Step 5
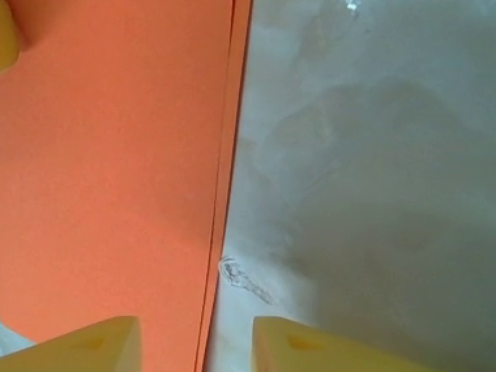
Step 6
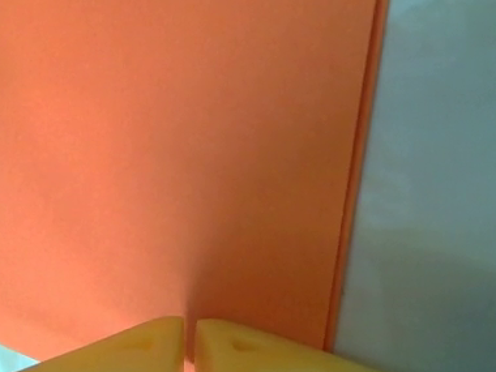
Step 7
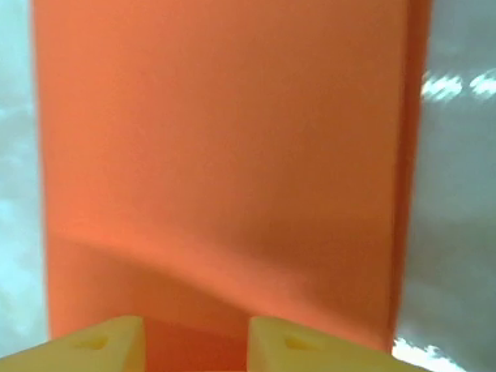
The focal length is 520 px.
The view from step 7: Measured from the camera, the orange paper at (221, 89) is 0.110 m away.
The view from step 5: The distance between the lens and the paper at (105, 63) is 0.114 m.
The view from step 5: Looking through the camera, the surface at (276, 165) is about 0.094 m away.
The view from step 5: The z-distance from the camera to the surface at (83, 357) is 0.073 m.
